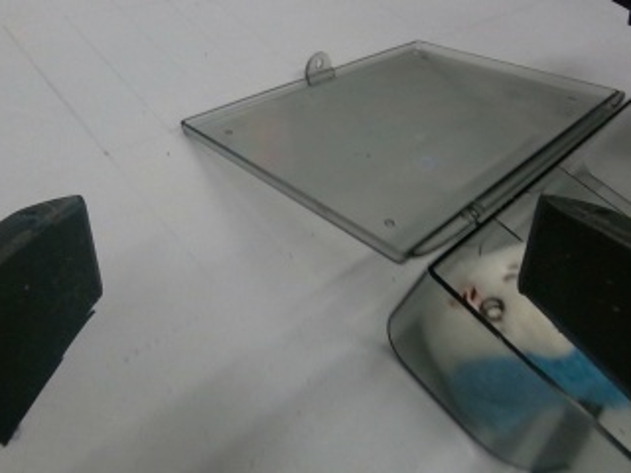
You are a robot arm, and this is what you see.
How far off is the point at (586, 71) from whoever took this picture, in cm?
Close to 34 cm.
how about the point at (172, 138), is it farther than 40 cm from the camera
No
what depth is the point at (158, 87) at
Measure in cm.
It's roughly 21 cm from the lens.
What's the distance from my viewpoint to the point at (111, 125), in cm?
Estimated at 18 cm.
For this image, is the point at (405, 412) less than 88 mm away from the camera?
No
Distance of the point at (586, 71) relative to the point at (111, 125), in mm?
Just about 348 mm.
